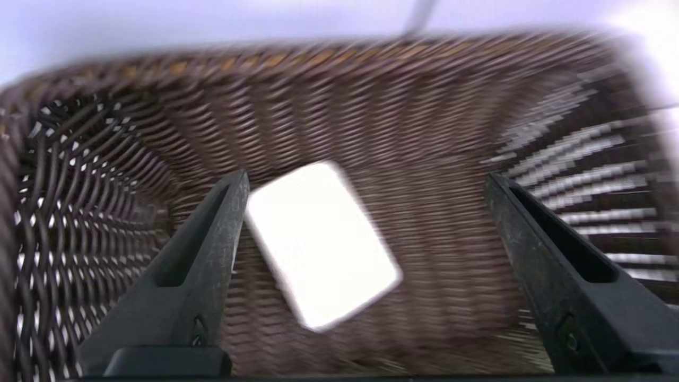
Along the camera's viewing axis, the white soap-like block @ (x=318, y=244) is 7.8 in out.
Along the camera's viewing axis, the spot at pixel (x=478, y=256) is 9.3 in out.
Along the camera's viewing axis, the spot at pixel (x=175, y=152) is 7.5 in out.
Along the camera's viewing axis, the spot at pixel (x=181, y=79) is 5.5 in out.
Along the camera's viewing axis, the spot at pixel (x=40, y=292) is 5.4 in out.
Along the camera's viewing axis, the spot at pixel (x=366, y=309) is 8.7 in out.
